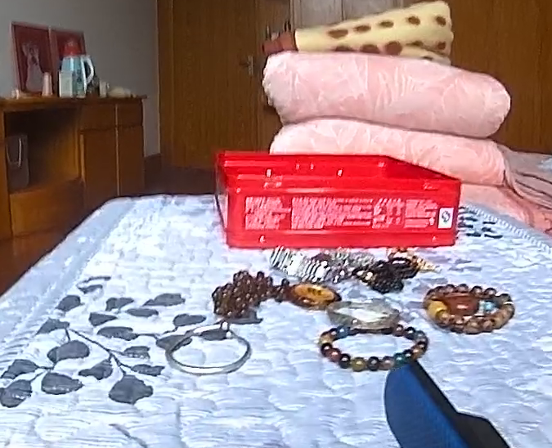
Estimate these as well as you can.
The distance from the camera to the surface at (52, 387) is 0.22 m.
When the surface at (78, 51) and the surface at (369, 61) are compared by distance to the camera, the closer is the surface at (369, 61).
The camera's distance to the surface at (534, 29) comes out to 3.24 m.
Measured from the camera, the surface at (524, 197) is 1.12 m away.
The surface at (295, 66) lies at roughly 1.25 m from the camera.
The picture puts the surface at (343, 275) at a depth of 0.41 m.
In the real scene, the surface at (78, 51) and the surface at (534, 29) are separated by 3.32 m, point to point.
